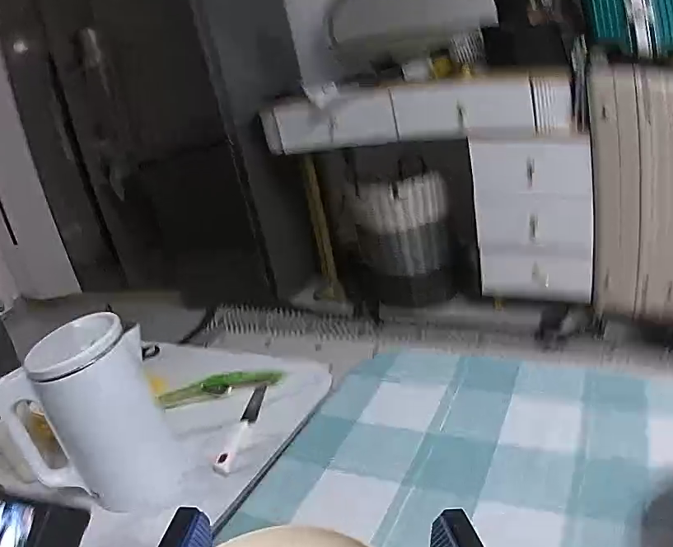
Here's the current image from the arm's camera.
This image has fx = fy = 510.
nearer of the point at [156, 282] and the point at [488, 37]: point at [488, 37]
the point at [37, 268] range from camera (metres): 2.61
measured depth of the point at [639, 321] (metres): 1.31
